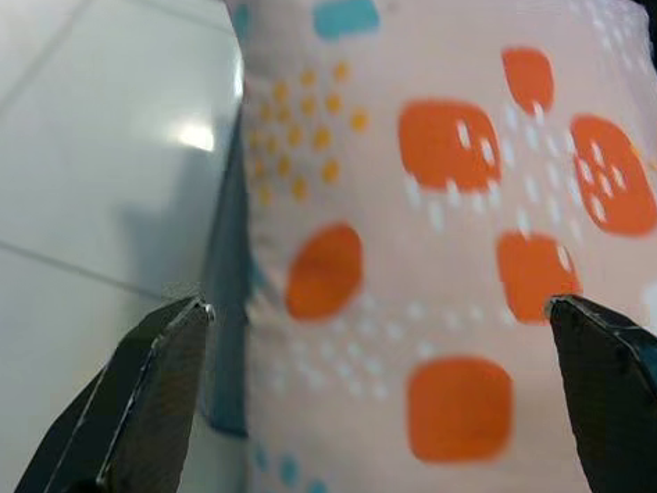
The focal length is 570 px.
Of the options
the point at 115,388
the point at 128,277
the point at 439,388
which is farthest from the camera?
the point at 128,277

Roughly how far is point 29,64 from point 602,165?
0.875 metres

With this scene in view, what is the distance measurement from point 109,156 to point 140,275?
19.4 centimetres

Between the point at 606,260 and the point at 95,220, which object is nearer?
the point at 606,260

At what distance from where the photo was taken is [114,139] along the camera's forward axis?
2.845 feet

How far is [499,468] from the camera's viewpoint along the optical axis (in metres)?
0.290

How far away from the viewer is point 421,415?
0.301 meters

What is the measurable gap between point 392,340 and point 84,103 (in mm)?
755

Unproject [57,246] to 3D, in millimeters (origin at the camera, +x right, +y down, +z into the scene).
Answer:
(-389, 0, 814)

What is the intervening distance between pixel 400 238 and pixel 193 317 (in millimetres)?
237

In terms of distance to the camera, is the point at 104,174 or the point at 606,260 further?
the point at 104,174

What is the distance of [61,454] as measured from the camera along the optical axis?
71 millimetres

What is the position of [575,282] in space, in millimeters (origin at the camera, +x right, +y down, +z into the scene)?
(141, 21, 316)

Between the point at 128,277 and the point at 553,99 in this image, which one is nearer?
the point at 553,99

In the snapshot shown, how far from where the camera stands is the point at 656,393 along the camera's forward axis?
0.078 meters

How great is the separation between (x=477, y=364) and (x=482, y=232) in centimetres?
7.6

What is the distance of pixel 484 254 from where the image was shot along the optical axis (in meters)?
0.320

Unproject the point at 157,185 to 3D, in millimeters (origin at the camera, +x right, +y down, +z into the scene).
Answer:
(-256, -91, 850)

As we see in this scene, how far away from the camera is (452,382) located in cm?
30.3

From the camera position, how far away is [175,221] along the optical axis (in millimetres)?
835

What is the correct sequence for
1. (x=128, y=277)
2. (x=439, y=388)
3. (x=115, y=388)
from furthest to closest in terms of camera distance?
(x=128, y=277) > (x=439, y=388) > (x=115, y=388)

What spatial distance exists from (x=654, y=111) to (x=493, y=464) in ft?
0.955

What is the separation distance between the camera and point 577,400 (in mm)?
100
